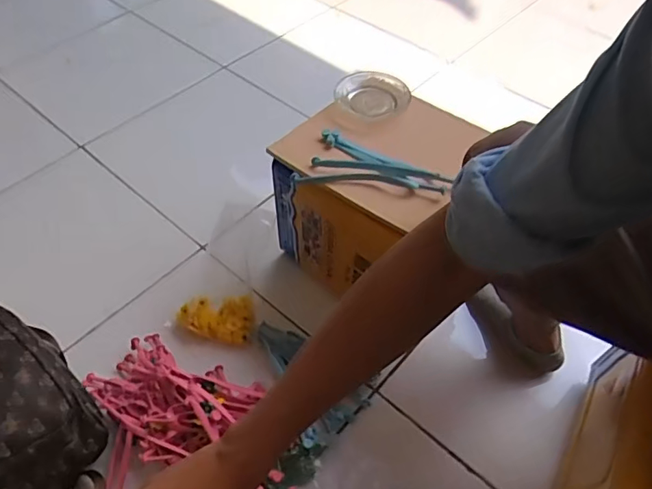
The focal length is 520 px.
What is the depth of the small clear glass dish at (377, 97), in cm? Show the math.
Edge pixels: (333, 94), (411, 94)
Physical span ≈ 11.9 cm
Span in the image = 411 - 333 = 78 px
Depth = focal length · physical span / span in the image = 520 · 11.9 / 78 = 79.3 cm
